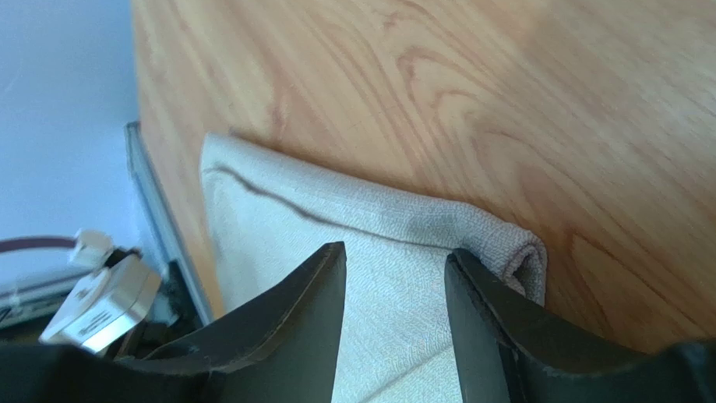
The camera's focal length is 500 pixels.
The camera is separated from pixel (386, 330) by nineteen centimetres.
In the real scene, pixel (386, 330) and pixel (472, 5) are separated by twelve centimetres, point to point.
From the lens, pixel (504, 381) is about eight centimetres away.
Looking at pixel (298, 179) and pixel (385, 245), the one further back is pixel (298, 179).
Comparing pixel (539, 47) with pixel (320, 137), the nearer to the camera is pixel (539, 47).
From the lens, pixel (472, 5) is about thirteen centimetres away.
